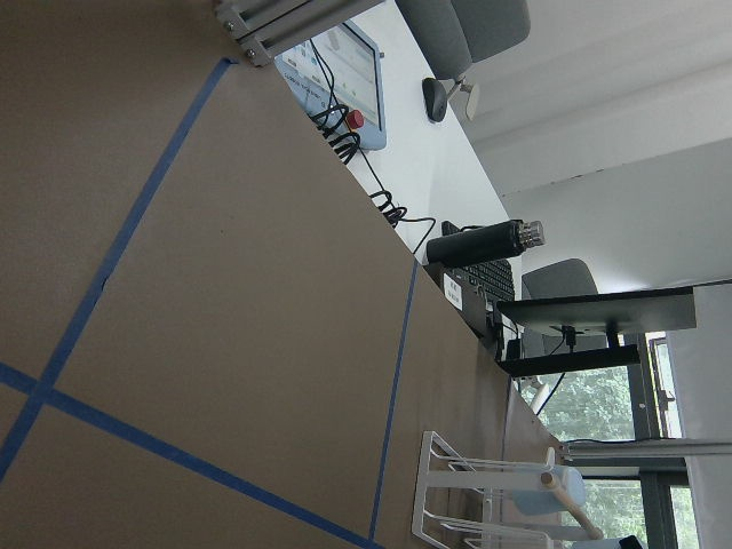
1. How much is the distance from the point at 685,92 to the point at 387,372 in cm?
~213.5 cm
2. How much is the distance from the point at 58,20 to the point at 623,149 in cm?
~221.1 cm
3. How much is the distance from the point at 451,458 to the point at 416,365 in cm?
~13.4 cm
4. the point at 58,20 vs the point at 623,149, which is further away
the point at 623,149
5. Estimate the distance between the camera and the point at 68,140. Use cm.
~36.3 cm
